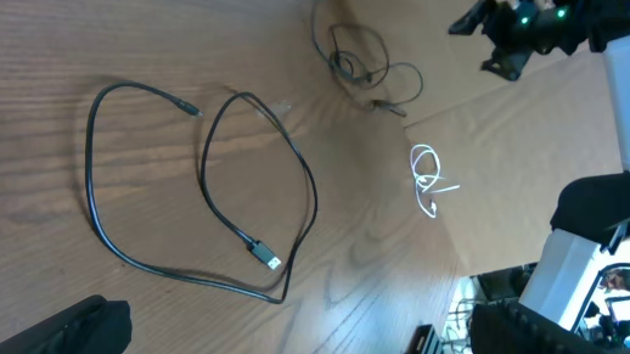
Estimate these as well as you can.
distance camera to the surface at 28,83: 29 centimeters
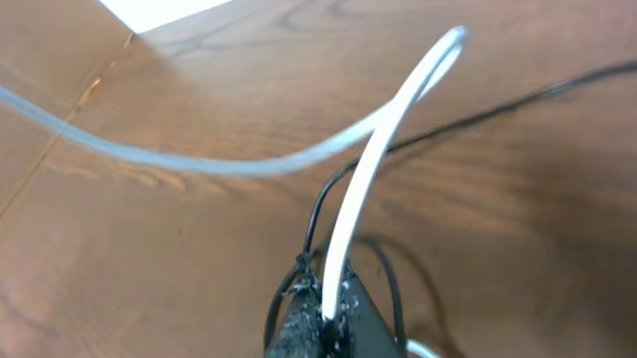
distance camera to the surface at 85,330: 40 centimeters
